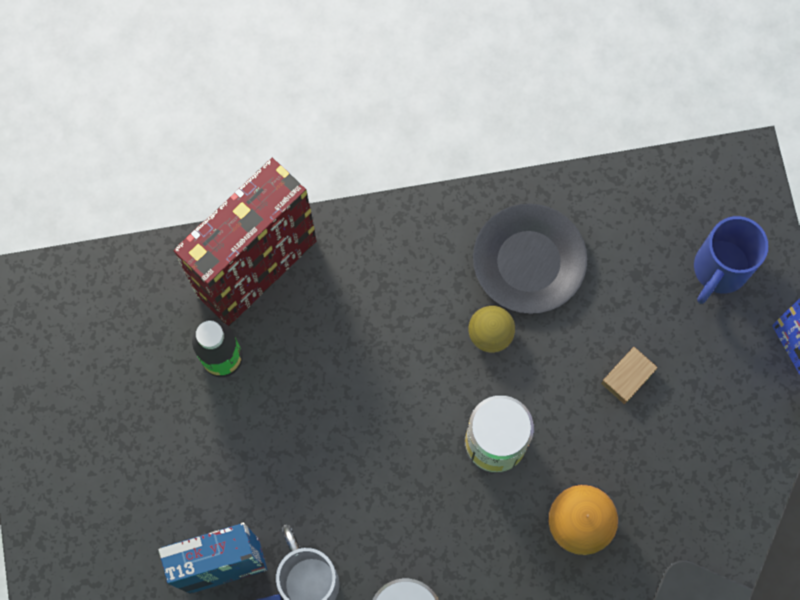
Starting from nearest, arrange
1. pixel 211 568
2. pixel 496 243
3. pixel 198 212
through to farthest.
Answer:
pixel 211 568 < pixel 496 243 < pixel 198 212

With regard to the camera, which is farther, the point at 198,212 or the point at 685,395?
the point at 198,212

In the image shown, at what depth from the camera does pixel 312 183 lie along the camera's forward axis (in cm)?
266.6

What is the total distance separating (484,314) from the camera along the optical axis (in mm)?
1806

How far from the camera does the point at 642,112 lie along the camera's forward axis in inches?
106.26

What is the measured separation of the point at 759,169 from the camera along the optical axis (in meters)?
1.906

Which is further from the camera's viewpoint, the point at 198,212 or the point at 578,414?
the point at 198,212

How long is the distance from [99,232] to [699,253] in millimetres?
1204

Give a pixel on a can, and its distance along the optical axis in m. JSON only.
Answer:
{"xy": [499, 433], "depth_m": 1.710}

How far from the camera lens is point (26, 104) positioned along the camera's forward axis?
2704 millimetres

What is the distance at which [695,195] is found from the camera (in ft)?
6.226

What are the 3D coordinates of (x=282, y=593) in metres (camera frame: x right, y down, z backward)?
(-0.130, 0.325, -1.662)

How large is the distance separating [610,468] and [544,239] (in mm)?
297

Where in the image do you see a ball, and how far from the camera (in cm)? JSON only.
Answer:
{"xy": [491, 329], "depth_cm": 179.6}

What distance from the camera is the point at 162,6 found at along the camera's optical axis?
2.752 m

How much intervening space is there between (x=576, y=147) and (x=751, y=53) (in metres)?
0.371

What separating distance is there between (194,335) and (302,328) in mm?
155

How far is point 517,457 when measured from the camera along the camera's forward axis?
1726 mm

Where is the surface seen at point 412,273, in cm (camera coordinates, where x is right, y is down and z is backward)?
(1.6, -3.3, -187.2)
